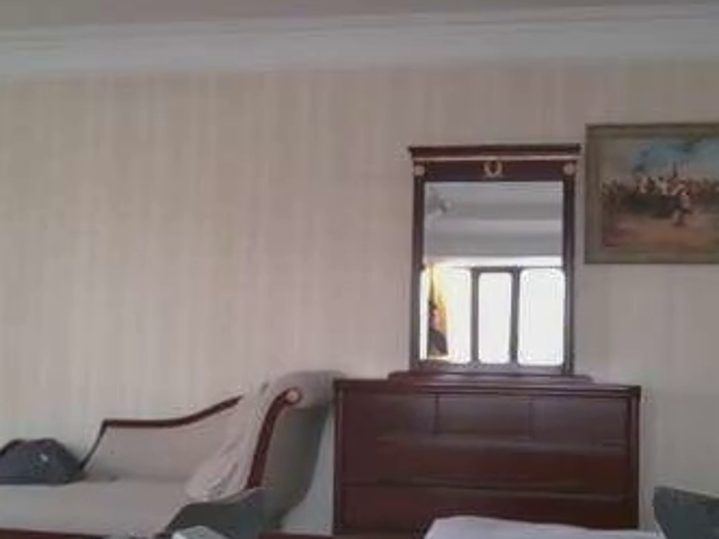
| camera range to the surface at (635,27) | 3.57 m |
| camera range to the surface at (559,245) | 3.51 m |
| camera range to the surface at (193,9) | 3.76 m |
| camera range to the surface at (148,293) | 3.88 m |
